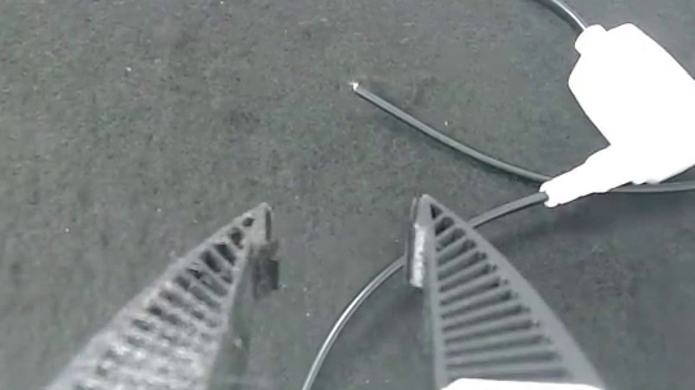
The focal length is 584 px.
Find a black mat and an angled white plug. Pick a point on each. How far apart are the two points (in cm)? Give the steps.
Black mat: pixel (119, 1), depth ≈ 24.8 cm
Angled white plug: pixel (640, 98), depth ≈ 19.1 cm
Difference across the image ≈ 19.5 cm
Depth difference = 24.8 - 19.1 = 5.7 cm
Distance = sqrt(difference across the image^2 + depth difference^2) = sqrt(19.5^2 + 5.7^2) = 20.3 cm
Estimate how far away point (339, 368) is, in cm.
17.3
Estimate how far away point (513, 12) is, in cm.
23.4
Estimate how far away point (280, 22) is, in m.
0.238
